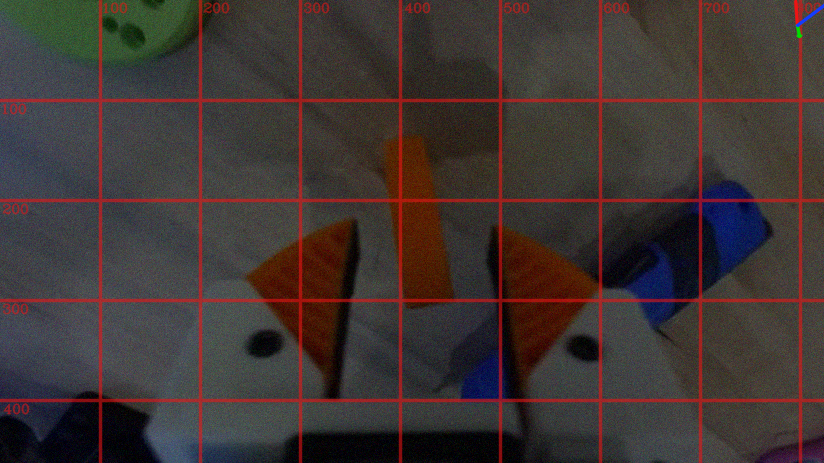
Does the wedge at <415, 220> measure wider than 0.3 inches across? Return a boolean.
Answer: true
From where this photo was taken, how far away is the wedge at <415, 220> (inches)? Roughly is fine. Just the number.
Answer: 8
